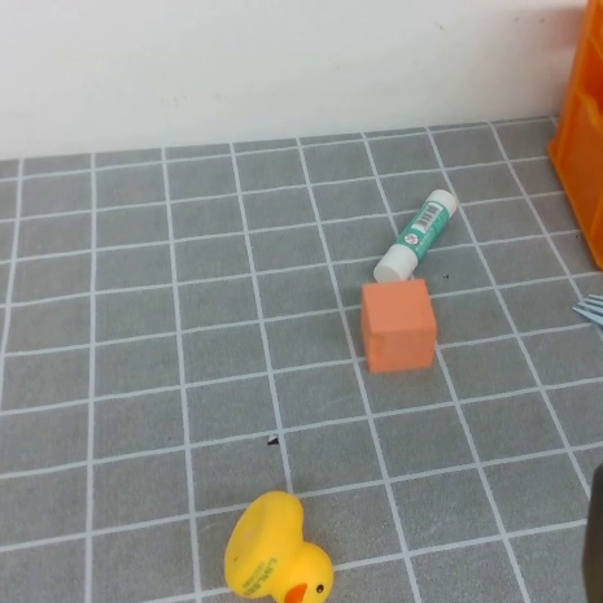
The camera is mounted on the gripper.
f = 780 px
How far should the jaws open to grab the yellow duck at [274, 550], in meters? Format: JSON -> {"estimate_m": 0.048}
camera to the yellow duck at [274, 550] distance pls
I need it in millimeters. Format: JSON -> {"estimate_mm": 337}
